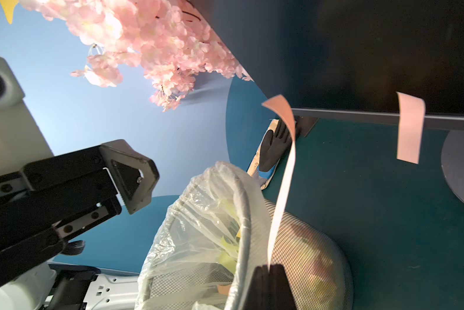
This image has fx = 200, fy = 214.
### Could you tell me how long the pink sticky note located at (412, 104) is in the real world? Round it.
0.06 metres

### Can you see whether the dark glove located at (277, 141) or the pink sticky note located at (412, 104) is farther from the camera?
the dark glove

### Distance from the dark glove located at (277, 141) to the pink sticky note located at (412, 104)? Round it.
0.48 metres

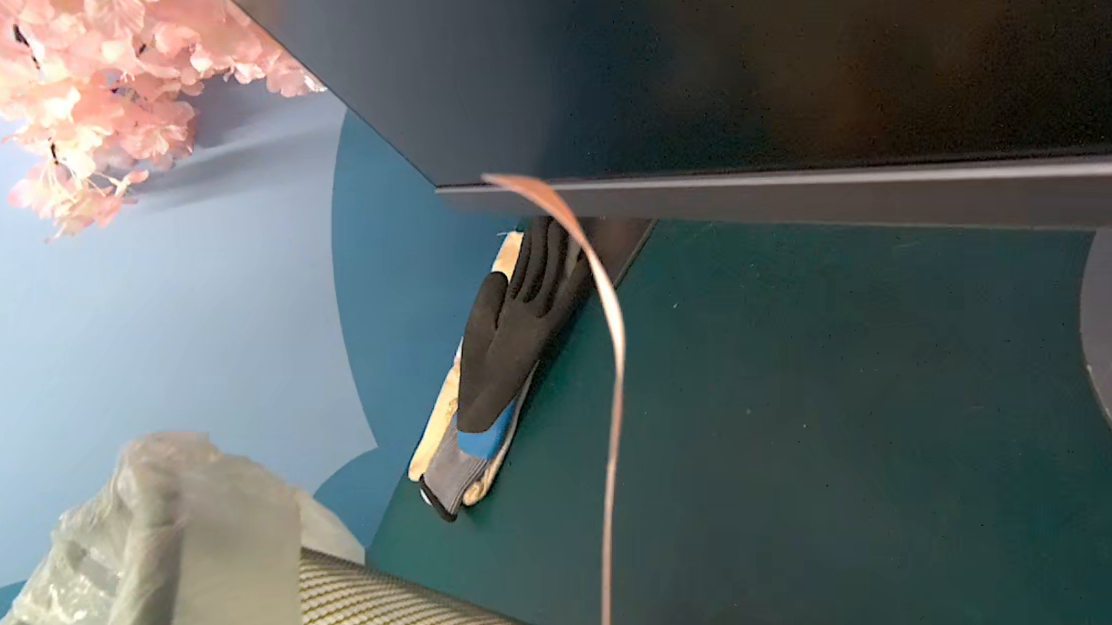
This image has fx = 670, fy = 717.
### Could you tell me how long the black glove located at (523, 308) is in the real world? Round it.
0.17 metres

